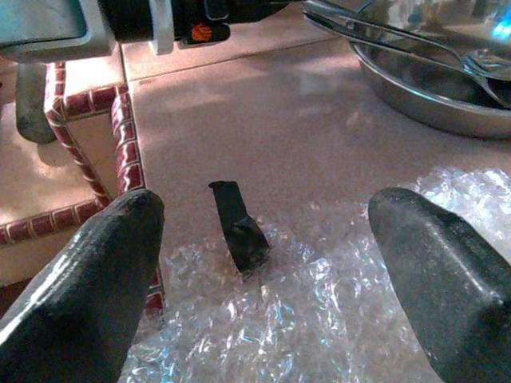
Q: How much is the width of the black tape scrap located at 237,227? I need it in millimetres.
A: 16 millimetres
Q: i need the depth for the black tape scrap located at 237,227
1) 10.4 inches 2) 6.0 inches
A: 2
